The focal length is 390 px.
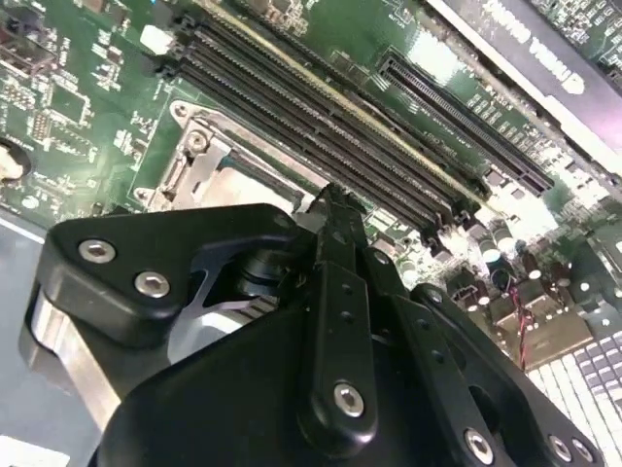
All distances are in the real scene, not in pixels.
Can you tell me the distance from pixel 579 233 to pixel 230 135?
0.562 ft

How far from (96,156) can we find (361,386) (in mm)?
179

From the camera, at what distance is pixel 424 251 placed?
202mm

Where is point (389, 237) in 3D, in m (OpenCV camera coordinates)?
(0.041, 0.003, 0.198)

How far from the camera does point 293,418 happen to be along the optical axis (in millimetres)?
63

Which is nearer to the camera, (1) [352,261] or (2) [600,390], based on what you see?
(1) [352,261]

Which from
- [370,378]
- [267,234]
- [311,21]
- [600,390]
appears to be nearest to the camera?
[370,378]

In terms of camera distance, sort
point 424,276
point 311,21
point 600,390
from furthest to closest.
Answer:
1. point 424,276
2. point 600,390
3. point 311,21

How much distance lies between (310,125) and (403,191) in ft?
0.172

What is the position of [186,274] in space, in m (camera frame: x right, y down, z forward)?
(-0.024, 0.009, 0.077)

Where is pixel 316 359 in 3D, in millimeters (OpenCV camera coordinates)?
(1, 23, 68)

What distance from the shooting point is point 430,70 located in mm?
146

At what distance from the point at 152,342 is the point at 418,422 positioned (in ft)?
0.168

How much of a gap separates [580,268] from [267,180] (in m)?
0.161

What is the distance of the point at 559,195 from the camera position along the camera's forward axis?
17.3 cm

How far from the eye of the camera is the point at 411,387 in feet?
0.253

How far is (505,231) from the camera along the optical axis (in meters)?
0.185

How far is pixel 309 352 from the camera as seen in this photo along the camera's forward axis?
0.072 metres

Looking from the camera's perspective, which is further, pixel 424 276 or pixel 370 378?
pixel 424 276

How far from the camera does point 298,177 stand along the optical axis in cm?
18.1

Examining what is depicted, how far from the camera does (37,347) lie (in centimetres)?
7.6

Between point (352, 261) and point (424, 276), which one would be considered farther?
point (424, 276)
